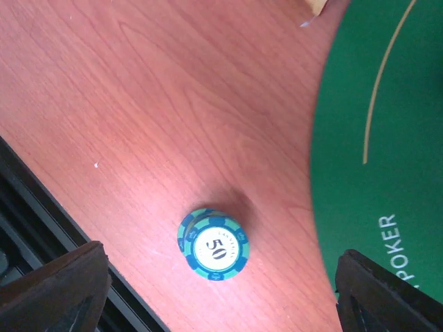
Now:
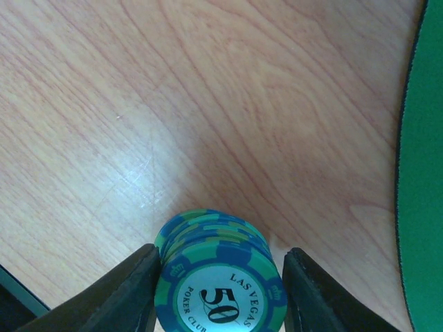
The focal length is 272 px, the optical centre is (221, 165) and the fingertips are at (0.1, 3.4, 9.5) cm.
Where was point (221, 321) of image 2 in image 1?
[219, 257]
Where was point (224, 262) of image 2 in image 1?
[213, 225]
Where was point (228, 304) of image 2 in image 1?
[220, 248]
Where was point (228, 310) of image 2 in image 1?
[221, 250]
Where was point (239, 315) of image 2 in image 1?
[227, 252]
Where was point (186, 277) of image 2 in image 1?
[197, 237]
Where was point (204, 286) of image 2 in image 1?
[207, 240]
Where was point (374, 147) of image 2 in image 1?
[298, 177]
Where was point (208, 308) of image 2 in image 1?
[211, 252]
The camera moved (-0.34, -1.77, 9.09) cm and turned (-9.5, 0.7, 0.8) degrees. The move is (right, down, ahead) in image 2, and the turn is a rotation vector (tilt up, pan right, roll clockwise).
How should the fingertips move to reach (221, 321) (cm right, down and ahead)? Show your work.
Match in image 1: (219, 257)
Lens distortion: small
Corrected for the turn = (219, 257) rotated by (9.5, -0.7, -0.8) degrees = (217, 209)
Shift in y = 209 - 321 = -112 px
Pixels from centre = 209 - 165 = 44 px
Depth = (focal length * move down - pixels from centre * move ahead) / shift = (272 * (-1.77) - 44 * 9.09) / (-112) = (-481.44 - 399.96) / (-112) = -881.4 / (-112) = 7.9 cm
Right of the camera = (x - centre x) * depth / focal length = (221 - 221) * 7.9 / 272 = 0.0 cm
Down from the camera = (y - centre y) * depth / focal length = (321 - 165) * 7.9 / 272 = 4.5 cm
Offset = (right, down, depth) - fingertips = (0.0, 4.5, 7.9) - (0.1, 3.4, 9.5) = (-0.1, 1.1, -1.6) cm
Between the fingers? yes
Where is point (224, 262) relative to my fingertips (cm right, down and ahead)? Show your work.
Match in image 1: (213, 225)
Lens distortion: small
Corrected for the turn = (213, 225) rotated by (9.5, -0.7, -0.8) degrees = (210, 179)
Shift in y = 179 - 262 = -83 px
Pixels from centre = 179 - 165 = 14 px
Depth = (focal length * move down - pixels from centre * move ahead) / shift = (272 * (-1.77) - 14 * 9.09) / (-83) = (-481.44 - 127.26) / (-83) = -608.7 / (-83) = 7.3 cm
Right of the camera = (x - centre x) * depth / focal length = (224 - 221) * 7.3 / 272 = 0.1 cm
Down from the camera = (y - centre y) * depth / focal length = (262 - 165) * 7.3 / 272 = 2.6 cm
Offset = (right, down, depth) - fingertips = (0.1, 2.6, 7.3) - (0.1, 3.4, 9.5) = (0.0, -0.8, -2.2) cm
Between the fingers? maybe
